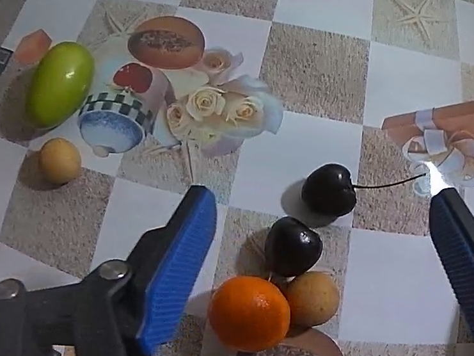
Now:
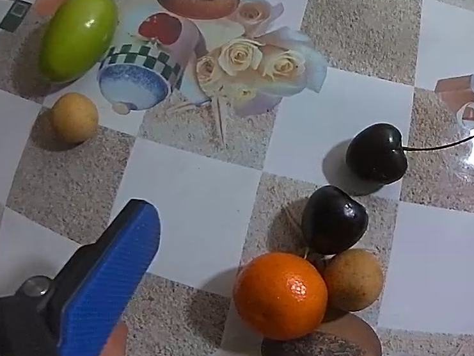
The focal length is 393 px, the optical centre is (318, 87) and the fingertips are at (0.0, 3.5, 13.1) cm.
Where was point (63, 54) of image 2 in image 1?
[46, 103]
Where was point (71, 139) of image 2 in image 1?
[56, 180]
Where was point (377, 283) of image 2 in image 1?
[334, 300]
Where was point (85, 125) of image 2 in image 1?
[69, 167]
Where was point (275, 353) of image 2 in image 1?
out of view
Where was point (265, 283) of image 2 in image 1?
[235, 302]
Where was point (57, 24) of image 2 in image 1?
[40, 75]
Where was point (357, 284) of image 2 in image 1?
[315, 301]
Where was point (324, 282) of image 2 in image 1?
[286, 300]
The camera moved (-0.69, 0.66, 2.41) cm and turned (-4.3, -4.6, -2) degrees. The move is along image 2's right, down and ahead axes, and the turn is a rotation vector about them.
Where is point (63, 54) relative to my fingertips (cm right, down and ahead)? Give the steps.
In image 1: (46, 103)
Lens distortion: too large to triangulate
Depth by eye ≈ 16.5 cm
Right of the camera ≈ -12.7 cm
Down from the camera ≈ -1.6 cm
From the fingertips = (right, down, depth) - fingertips = (-12.7, -1.6, 16.5) - (0.0, 3.5, 13.1) = (-12.7, -5.1, 3.4) cm
Between the fingers? no
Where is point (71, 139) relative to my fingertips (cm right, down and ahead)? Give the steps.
In image 1: (56, 180)
Lens distortion: too large to triangulate
Depth by eye ≈ 16.2 cm
Right of the camera ≈ -12.0 cm
Down from the camera ≈ 2.5 cm
From the fingertips = (right, down, depth) - fingertips = (-12.0, 2.5, 16.2) - (0.0, 3.5, 13.1) = (-12.0, -1.0, 3.1) cm
Between the fingers? no
